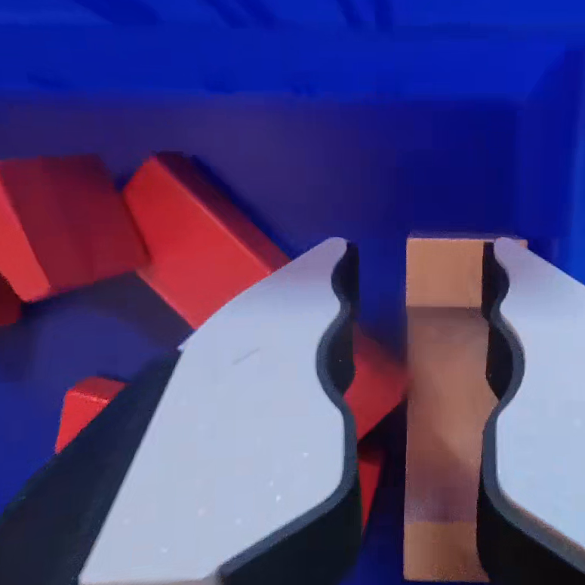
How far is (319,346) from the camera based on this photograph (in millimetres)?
97

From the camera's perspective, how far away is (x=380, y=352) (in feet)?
0.57

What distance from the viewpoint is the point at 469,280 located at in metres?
0.14

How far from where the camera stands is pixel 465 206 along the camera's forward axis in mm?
169

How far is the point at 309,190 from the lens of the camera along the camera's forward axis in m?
0.18

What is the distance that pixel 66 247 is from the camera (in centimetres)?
15.5

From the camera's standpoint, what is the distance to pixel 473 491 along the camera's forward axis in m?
0.16

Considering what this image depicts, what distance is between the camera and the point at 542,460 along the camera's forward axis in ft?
0.23

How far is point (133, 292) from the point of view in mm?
196
